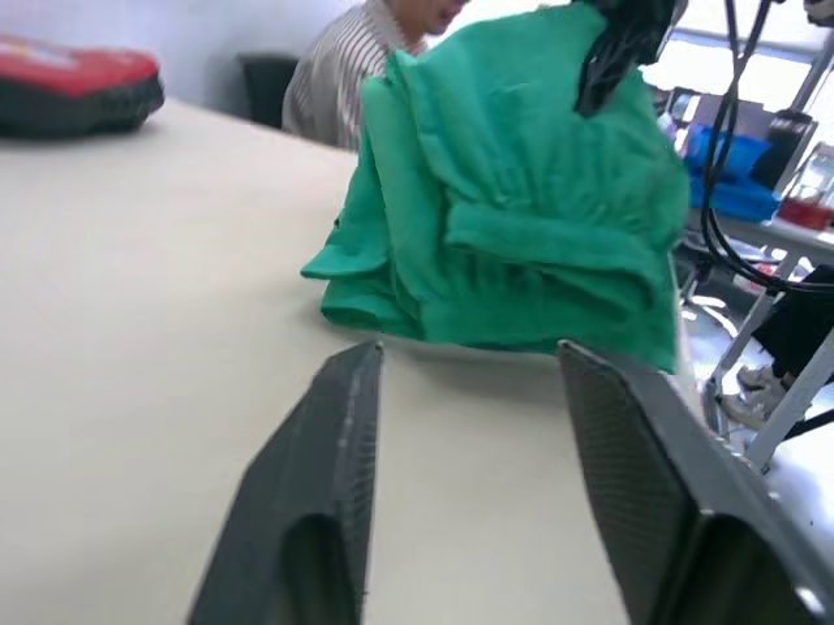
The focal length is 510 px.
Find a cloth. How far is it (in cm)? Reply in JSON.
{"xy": [511, 222], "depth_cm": 26.9}
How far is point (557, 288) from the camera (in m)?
0.284
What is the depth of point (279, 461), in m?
0.064
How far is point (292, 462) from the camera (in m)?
0.063
